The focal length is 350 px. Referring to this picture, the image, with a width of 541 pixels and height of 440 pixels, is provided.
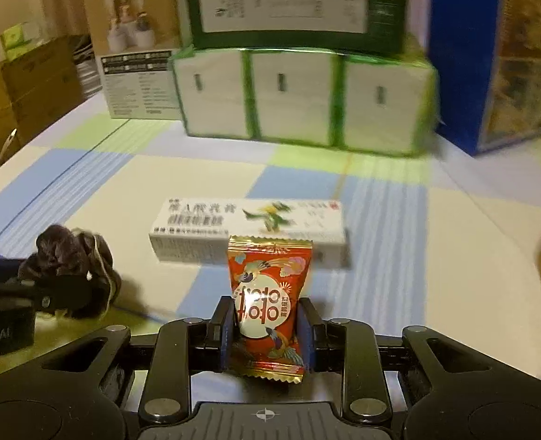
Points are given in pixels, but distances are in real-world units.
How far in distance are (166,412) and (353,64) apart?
0.29 meters

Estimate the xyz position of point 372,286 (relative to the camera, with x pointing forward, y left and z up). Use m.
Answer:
(0.210, -0.063, -0.041)

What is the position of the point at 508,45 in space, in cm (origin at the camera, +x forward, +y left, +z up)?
(24.3, -22.2, 16.3)

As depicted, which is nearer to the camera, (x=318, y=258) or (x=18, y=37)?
(x=318, y=258)

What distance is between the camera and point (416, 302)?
0.647ft

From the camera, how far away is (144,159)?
341 mm

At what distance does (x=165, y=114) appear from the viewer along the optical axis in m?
0.40

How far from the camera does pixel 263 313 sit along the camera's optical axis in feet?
0.44

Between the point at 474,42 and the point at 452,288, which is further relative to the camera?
the point at 474,42

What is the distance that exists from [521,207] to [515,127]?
0.12m

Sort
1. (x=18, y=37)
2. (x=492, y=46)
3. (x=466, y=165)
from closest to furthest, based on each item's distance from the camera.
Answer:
(x=492, y=46) → (x=466, y=165) → (x=18, y=37)

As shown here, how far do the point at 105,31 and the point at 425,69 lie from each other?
0.35 m

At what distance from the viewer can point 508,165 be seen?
30.4cm

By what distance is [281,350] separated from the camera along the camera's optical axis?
0.13 m

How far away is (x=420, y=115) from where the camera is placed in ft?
0.94

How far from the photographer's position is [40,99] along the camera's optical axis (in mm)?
923

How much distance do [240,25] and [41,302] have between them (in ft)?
0.89

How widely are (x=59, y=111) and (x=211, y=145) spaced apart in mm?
1012

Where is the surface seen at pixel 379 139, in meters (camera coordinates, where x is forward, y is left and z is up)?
(0.312, -0.101, 0.075)

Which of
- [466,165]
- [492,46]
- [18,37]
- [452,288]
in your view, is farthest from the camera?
[18,37]

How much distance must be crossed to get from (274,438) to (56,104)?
1.29 meters

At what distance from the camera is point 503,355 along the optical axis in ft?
0.53

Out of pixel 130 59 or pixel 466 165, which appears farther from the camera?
pixel 130 59
